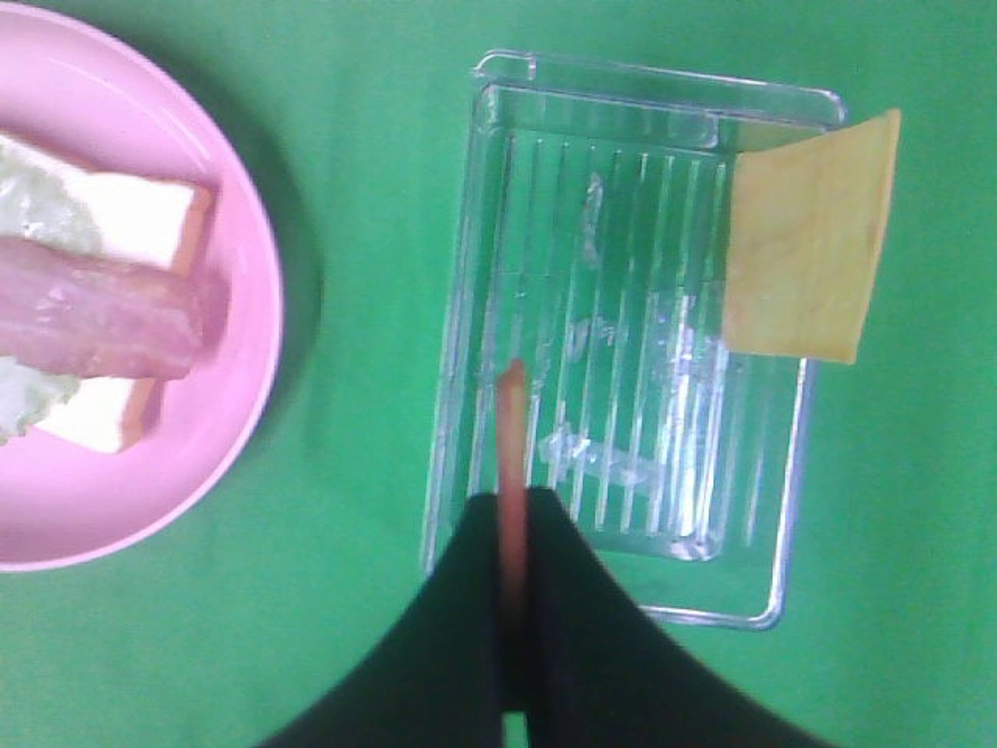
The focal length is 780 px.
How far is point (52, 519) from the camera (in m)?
0.307
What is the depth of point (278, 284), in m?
0.287
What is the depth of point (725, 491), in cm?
33.4
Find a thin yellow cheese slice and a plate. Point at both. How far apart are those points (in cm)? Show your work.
Thin yellow cheese slice: at (807, 198), depth ~ 28.3 cm
Plate: at (81, 94), depth ~ 29.9 cm
Offset across the image ~ 27.3 cm
Depth offset = 29.9 - 28.3 = 1.6 cm
Distance = sqrt(offset across the image**2 + depth offset**2) = sqrt(27.3**2 + 1.6**2) = 27.3 cm
